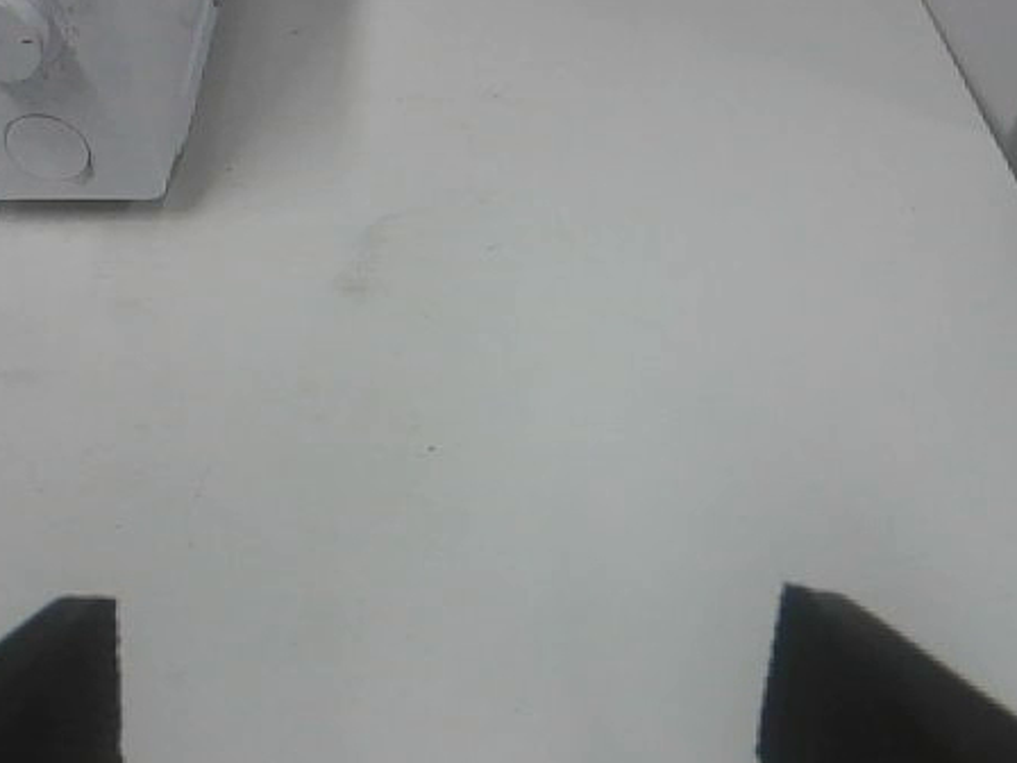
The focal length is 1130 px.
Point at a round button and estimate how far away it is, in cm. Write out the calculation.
Position in the image: (46, 146)
Edges: (7, 147), (89, 147)
Size in pixels = 89 - 7 = 82 px
Actual size ≈ 3.5 cm
Distance = focal length * actual size / size in pixels = 1130 * 3.5 / 82 = 48.2 cm
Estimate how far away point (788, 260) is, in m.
0.512
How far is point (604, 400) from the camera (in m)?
0.458
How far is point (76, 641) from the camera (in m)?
0.104
